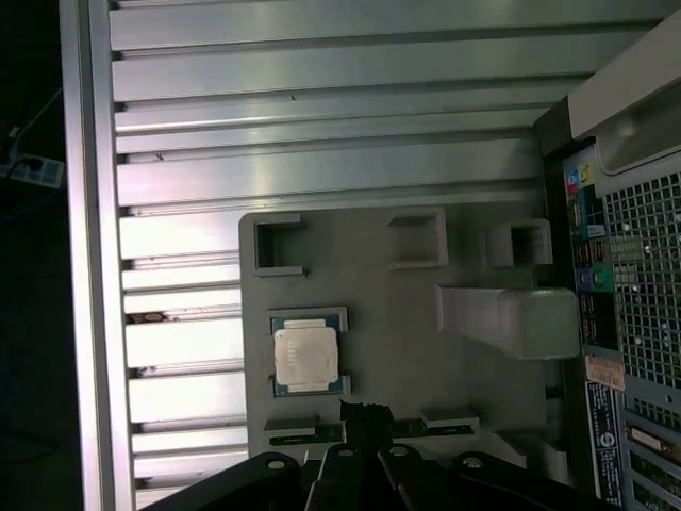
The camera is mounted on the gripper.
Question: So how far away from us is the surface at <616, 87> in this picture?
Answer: 0.222 m

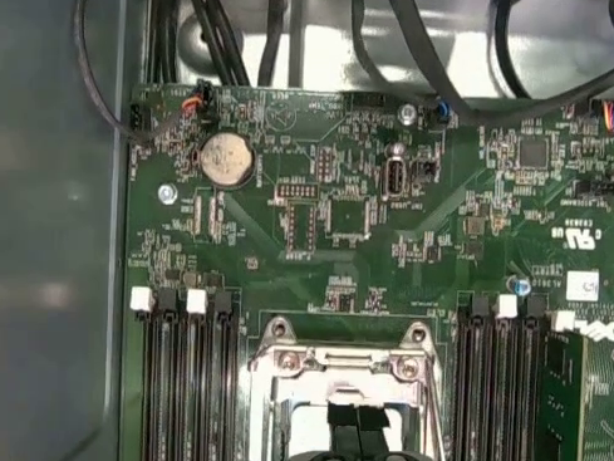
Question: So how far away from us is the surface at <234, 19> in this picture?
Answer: 0.219 m

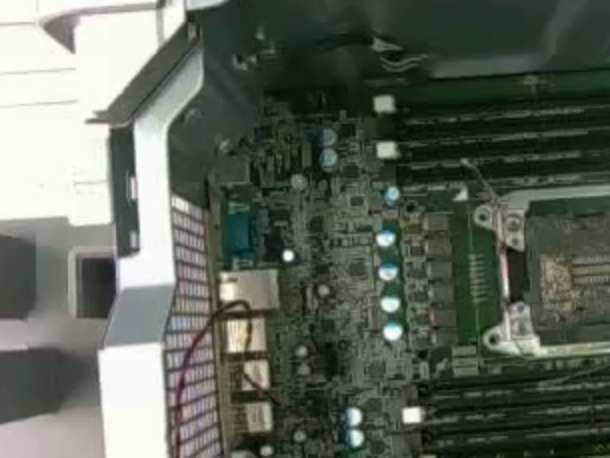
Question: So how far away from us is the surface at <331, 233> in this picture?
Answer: 0.362 m

